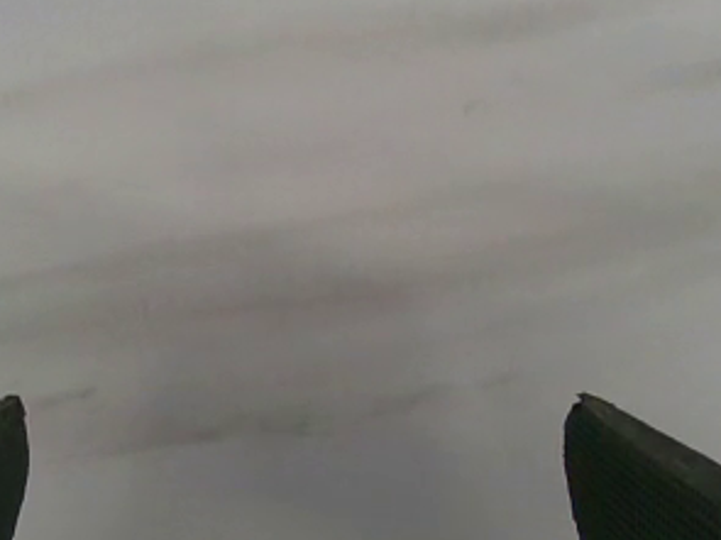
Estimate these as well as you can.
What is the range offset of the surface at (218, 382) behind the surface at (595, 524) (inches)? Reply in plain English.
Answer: Relative to the surface at (595, 524), the surface at (218, 382) is further back by 2.6 inches.
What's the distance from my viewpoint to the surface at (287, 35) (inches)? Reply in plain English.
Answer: The surface at (287, 35) lies at roughly 9.9 inches from the camera.
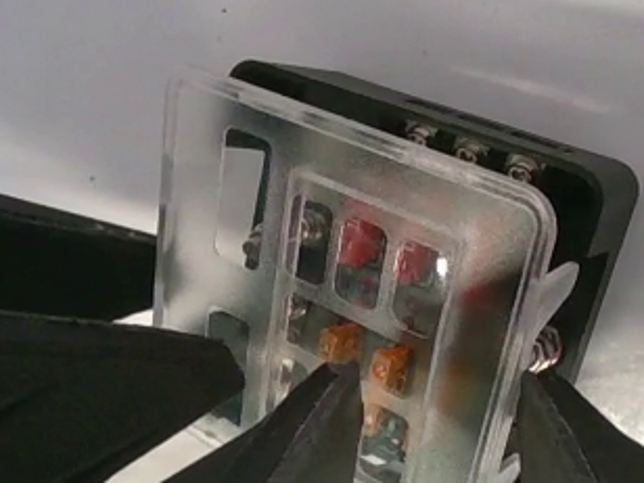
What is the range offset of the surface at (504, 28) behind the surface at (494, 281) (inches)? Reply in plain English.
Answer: Relative to the surface at (494, 281), the surface at (504, 28) is further back by 1.6 inches.
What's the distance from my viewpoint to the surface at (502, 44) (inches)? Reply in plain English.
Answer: The surface at (502, 44) lies at roughly 7.2 inches from the camera.
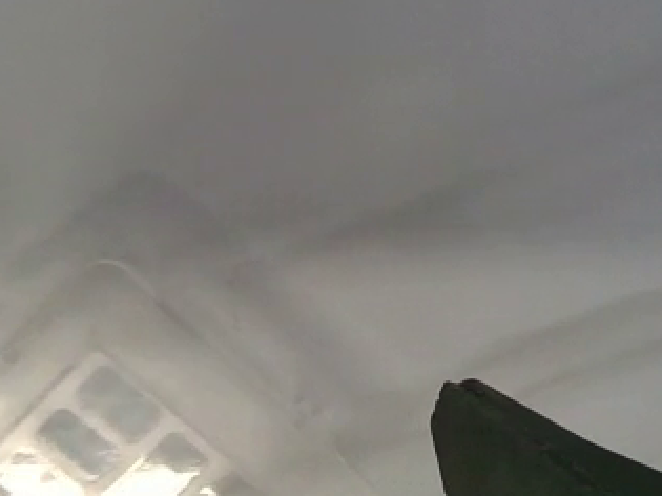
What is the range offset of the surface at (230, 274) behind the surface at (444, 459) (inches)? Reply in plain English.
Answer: Relative to the surface at (444, 459), the surface at (230, 274) is further back by 1.3 inches.
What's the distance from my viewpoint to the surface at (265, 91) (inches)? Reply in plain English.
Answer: The surface at (265, 91) lies at roughly 6.9 inches from the camera.
